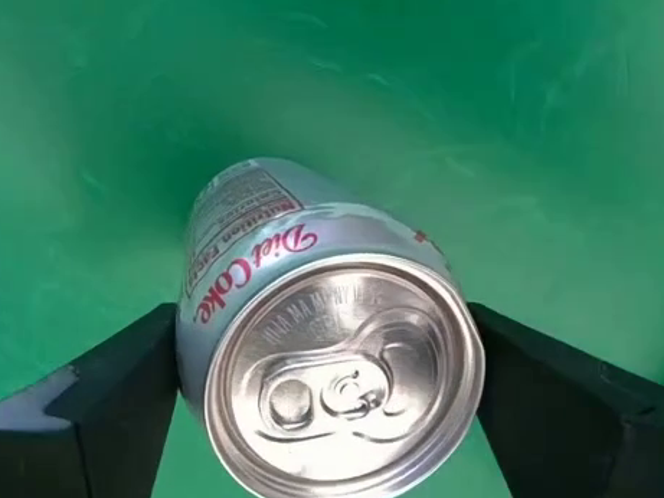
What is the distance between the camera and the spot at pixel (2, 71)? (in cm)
Approximately 16.5 cm.
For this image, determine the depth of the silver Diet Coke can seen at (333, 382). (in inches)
About 3.8 in.
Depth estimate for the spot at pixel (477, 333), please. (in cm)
Looks like 9.2 cm.
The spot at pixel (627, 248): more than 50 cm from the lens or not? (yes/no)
no
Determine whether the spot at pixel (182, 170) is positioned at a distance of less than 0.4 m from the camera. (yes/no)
yes
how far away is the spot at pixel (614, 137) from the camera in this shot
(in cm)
The camera is 23.6 cm from the spot at pixel (614, 137).
